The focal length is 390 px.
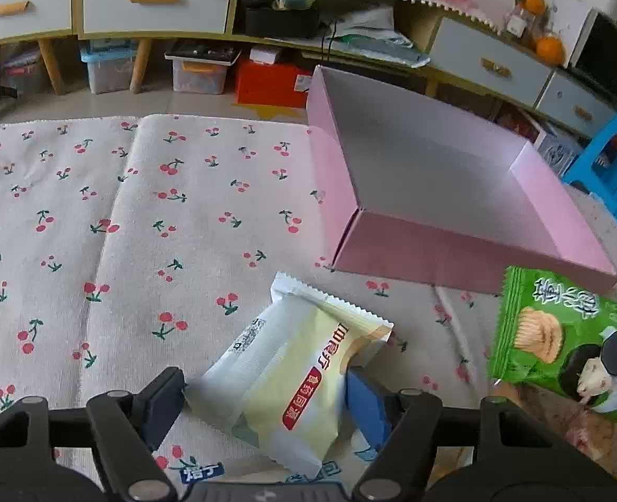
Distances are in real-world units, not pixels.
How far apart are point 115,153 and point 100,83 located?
2.858 ft

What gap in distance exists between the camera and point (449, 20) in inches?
35.04

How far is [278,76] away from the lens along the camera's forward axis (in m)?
0.970

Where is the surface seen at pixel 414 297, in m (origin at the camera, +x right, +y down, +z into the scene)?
(0.063, 0.027, 0.225)

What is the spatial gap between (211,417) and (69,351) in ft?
0.252

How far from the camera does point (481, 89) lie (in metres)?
1.075

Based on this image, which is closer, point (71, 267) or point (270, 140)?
point (71, 267)

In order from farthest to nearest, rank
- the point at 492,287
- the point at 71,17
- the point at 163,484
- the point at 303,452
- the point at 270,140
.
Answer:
1. the point at 71,17
2. the point at 270,140
3. the point at 492,287
4. the point at 303,452
5. the point at 163,484

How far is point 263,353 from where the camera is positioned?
150 mm

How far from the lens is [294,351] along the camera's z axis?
15.2 centimetres

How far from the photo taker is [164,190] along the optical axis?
23.5 cm

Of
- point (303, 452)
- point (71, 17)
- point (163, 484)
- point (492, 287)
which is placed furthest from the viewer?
point (71, 17)

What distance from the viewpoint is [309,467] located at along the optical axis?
0.427 feet

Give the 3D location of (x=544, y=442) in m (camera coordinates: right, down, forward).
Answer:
(0.055, 0.041, 0.069)

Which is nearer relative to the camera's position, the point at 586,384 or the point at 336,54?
the point at 586,384

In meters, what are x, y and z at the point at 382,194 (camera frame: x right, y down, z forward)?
(0.056, -0.043, 0.291)

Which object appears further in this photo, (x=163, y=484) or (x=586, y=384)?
(x=586, y=384)

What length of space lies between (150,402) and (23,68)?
114.2 cm

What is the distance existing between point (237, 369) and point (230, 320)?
43 millimetres

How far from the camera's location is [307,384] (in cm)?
14.4

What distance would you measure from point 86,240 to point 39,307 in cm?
4.9

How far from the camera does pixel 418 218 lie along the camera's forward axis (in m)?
0.284

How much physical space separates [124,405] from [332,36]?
1017 millimetres
